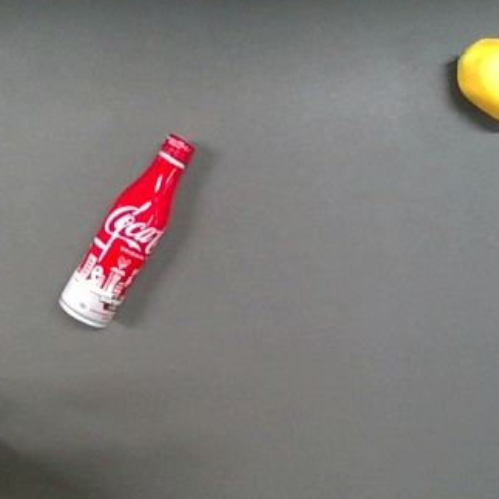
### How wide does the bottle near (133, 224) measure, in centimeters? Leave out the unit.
4.9

